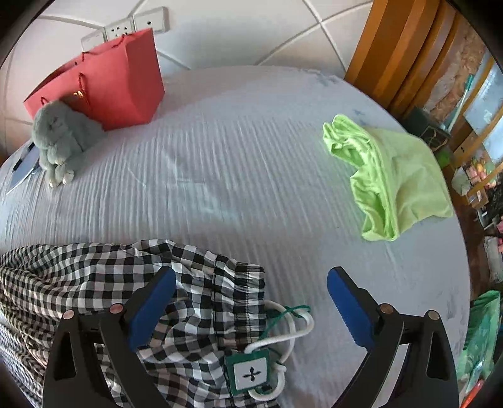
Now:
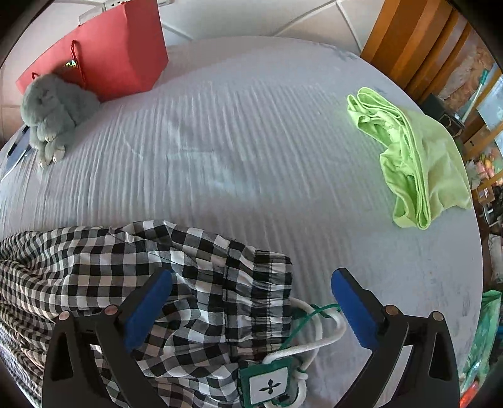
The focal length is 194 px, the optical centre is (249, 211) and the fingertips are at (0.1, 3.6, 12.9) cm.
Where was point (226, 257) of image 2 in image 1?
[213, 267]
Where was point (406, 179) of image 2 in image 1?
[376, 197]
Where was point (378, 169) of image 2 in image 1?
[349, 190]
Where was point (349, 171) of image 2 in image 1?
[320, 194]
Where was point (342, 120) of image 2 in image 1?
[317, 148]
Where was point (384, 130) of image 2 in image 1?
[357, 153]
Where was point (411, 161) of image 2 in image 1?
[378, 181]
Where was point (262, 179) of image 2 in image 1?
[244, 206]
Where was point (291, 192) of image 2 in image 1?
[268, 215]
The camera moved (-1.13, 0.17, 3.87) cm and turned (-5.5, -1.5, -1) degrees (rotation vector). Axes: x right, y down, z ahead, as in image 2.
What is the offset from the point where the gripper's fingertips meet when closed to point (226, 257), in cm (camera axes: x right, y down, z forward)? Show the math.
In image 1: (213, 267)
Lens distortion: too large to triangulate
Depth ≈ 12.0 cm
Right of the camera = (x - centre x) · depth / focal length = (226 - 249) · 12.0 / 194 = -1.4 cm
Down from the camera = (y - centre y) · depth / focal length = (257 - 211) · 12.0 / 194 = 2.8 cm
Offset = (right, down, depth) - fingertips = (-1.4, 2.8, 12.0) - (0.1, 3.6, 12.9) = (-1.5, -0.8, -0.9) cm
Would the fingertips close on that exact spot? yes
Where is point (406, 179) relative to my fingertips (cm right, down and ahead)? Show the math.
In image 1: (376, 197)
Lens distortion: too large to triangulate
Depth ≈ 16.3 cm
Right of the camera ≈ 17.7 cm
Down from the camera ≈ -3.6 cm
Offset = (right, down, depth) - fingertips = (17.7, -3.6, 16.3) - (0.1, 3.6, 12.9) = (17.6, -7.2, 3.4) cm
Would the fingertips close on that exact spot? no
